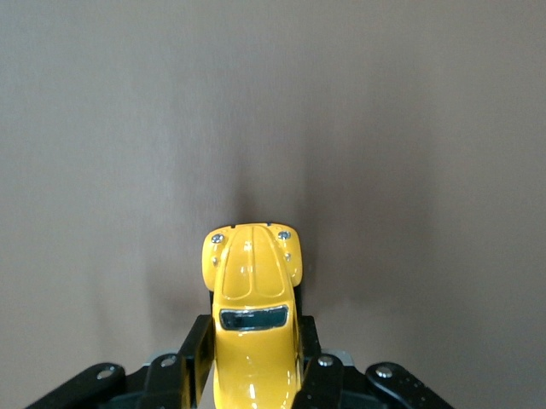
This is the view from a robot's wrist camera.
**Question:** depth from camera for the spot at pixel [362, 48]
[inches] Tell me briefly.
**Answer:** The depth of the spot at pixel [362, 48] is 6.4 inches.

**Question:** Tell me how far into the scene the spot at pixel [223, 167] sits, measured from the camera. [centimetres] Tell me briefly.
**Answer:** In camera coordinates, the spot at pixel [223, 167] has a depth of 16.4 centimetres.

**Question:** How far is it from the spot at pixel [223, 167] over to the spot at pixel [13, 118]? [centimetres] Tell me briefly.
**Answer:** Going straight from the spot at pixel [223, 167] to the spot at pixel [13, 118] covers 10.3 centimetres.

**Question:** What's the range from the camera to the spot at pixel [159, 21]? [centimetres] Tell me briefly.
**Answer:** The spot at pixel [159, 21] lies at roughly 15.7 centimetres from the camera.

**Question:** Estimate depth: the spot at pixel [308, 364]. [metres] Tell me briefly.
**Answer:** The range from the camera to the spot at pixel [308, 364] is 0.115 metres.

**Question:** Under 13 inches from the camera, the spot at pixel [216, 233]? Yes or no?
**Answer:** Yes

